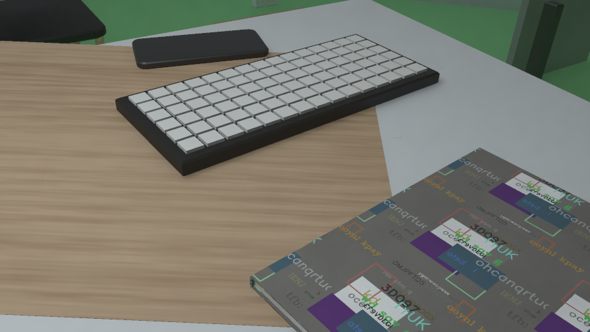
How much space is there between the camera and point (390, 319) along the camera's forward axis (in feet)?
1.04

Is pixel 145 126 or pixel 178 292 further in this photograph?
pixel 145 126

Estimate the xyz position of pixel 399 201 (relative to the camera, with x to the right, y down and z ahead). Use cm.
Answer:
(7.6, 2.6, 40.8)

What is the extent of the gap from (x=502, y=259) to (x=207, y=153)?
231mm

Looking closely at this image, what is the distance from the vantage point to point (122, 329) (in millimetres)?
318

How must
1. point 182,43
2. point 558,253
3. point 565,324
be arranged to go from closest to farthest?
point 565,324 → point 558,253 → point 182,43

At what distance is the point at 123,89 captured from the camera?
0.56 meters

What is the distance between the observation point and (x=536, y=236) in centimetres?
38.2

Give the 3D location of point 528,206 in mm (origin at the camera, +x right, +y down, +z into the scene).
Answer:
(170, 30, 408)

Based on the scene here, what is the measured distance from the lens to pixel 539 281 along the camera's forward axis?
346 millimetres

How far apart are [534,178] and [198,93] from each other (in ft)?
0.99

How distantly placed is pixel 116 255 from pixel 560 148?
381mm

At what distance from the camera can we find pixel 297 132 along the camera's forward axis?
495mm

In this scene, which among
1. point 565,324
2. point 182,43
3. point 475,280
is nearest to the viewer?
point 565,324

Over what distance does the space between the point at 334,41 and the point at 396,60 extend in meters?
0.08

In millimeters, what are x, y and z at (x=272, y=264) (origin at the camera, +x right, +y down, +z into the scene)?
(-14, 62, 351)

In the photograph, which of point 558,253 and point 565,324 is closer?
point 565,324

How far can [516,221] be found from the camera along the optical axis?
0.39 m

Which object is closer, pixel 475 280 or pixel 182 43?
pixel 475 280

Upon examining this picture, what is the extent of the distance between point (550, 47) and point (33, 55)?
7.162 feet

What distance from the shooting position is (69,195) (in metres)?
0.42

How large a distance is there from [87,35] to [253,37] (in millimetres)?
1237

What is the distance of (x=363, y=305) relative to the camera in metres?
0.33
